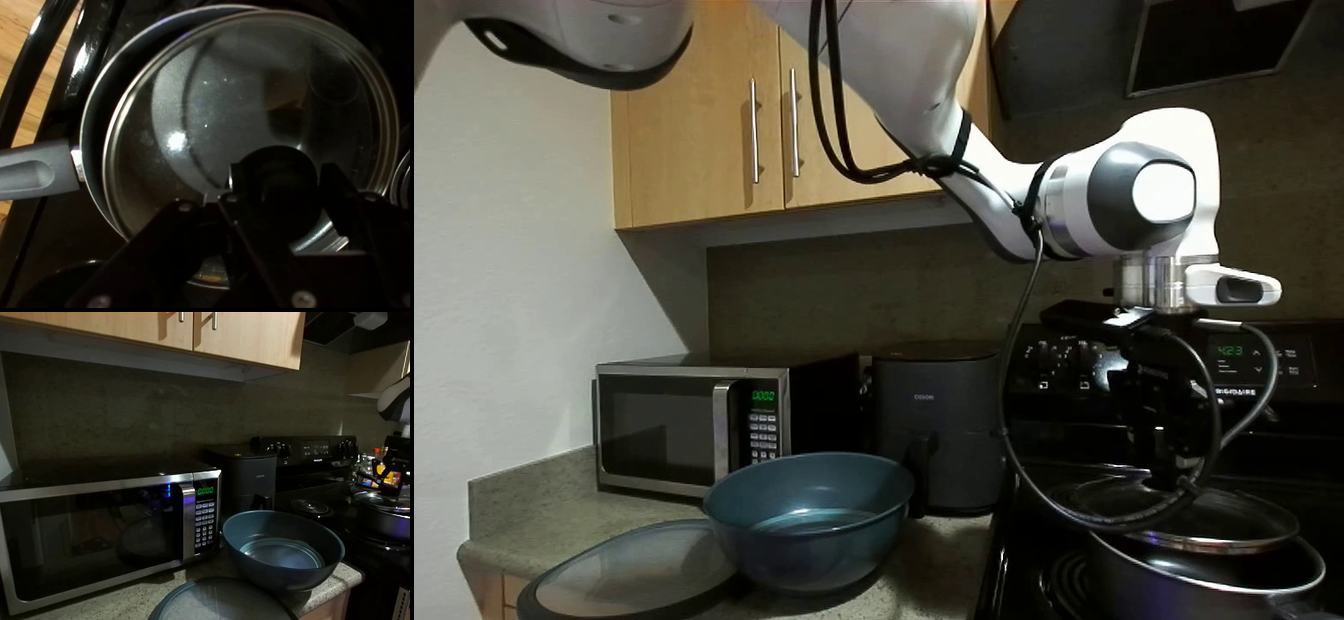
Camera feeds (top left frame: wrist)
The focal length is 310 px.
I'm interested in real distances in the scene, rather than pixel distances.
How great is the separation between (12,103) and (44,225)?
13.5cm

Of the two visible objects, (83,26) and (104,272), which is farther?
(83,26)

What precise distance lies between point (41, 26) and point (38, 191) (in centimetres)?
19.0

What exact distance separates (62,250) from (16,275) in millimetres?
59

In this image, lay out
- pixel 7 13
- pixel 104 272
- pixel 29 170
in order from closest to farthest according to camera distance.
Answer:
pixel 104 272
pixel 29 170
pixel 7 13

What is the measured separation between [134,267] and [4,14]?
4.081 ft

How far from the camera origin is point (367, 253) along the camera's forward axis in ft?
0.31

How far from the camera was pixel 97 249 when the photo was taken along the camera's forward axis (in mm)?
355

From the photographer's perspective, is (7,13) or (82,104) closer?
(82,104)

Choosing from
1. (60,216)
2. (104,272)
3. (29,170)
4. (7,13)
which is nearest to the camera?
(104,272)

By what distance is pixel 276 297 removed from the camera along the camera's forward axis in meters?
0.07

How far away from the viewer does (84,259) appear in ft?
1.18

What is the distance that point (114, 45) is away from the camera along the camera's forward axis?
27.0cm

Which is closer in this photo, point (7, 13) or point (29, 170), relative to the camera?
point (29, 170)

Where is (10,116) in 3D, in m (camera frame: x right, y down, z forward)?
(-0.211, -0.041, 0.359)

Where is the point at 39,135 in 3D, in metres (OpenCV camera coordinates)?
(-0.148, -0.017, 0.295)

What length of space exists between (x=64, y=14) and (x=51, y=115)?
0.11 meters

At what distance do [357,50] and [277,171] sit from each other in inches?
3.29

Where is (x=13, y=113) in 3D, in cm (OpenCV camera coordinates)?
(-20.7, -4.5, 36.0)

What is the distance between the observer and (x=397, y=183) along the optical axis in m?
0.33

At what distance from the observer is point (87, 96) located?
28.5 cm

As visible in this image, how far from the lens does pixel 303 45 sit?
17.1 cm

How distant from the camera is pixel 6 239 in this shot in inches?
13.17
